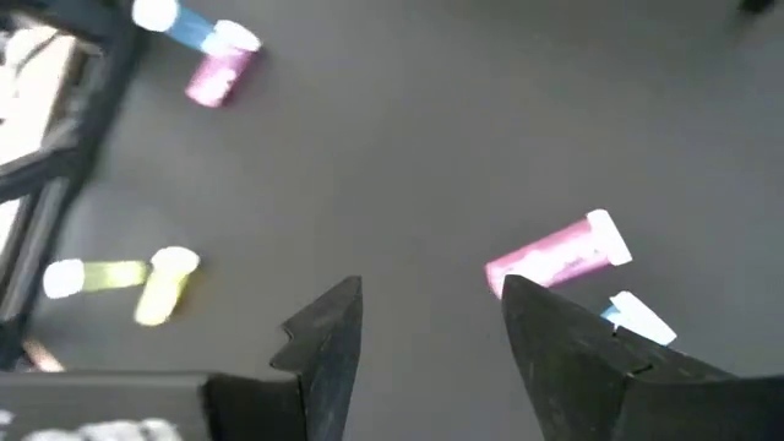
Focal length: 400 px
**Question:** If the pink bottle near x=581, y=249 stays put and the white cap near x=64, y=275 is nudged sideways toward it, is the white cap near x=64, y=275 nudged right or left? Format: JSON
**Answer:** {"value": "right"}

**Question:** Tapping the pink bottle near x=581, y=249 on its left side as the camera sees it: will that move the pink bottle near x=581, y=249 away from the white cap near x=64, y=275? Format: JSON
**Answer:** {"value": "yes"}

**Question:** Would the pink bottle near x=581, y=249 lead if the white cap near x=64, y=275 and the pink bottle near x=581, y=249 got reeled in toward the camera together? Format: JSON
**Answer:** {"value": "yes"}

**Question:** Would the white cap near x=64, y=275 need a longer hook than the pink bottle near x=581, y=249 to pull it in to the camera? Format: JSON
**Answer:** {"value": "yes"}

